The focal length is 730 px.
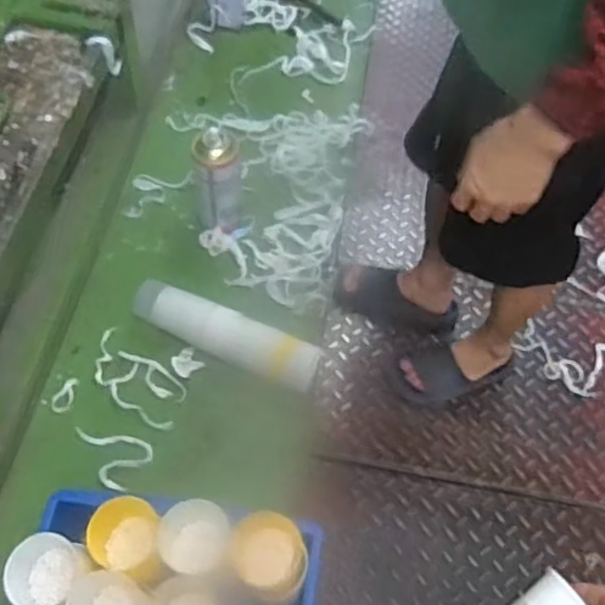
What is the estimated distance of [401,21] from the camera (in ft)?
6.463

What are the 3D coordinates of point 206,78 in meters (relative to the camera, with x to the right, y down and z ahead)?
(-0.159, -0.370, 1.189)

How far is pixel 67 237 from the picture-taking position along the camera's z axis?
0.978 meters

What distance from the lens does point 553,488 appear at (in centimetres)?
126.5

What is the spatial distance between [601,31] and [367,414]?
82.9cm

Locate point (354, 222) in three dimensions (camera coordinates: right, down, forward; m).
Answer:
(0.110, -0.170, 1.533)

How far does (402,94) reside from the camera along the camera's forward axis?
1931 millimetres

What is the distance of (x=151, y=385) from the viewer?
2.931ft

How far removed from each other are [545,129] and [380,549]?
0.756 m

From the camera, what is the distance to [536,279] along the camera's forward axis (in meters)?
1.043

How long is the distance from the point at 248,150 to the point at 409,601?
0.740 m

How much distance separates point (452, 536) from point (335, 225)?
554 mm

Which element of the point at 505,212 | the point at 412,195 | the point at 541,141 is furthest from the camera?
the point at 412,195

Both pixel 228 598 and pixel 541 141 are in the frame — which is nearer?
pixel 228 598

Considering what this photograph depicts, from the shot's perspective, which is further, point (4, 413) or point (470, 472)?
point (470, 472)

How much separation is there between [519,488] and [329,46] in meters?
0.824

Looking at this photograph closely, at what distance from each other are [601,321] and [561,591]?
101.1 cm

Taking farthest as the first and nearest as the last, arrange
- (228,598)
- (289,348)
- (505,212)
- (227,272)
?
(227,272)
(289,348)
(505,212)
(228,598)

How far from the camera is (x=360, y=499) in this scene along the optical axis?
1224 mm

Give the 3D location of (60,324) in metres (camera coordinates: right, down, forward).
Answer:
(-0.307, 0.028, 0.917)

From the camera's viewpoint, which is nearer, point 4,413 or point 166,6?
point 4,413

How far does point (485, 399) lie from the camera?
134.4 centimetres

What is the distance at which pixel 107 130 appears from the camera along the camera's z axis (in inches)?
42.71
